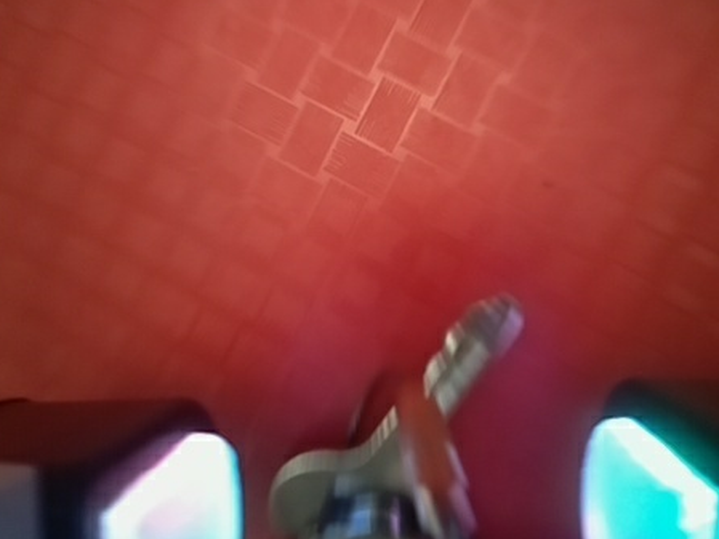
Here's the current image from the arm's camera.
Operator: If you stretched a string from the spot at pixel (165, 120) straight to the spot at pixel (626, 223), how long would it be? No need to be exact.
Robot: 9 cm.
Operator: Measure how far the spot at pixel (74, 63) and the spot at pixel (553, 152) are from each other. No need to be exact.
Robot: 9 cm.
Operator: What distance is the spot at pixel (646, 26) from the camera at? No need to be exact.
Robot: 9 cm.
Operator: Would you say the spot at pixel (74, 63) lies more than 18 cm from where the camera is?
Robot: No.
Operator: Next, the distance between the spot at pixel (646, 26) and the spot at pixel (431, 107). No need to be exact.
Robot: 4 cm.
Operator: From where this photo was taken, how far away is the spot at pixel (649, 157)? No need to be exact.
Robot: 9 cm.
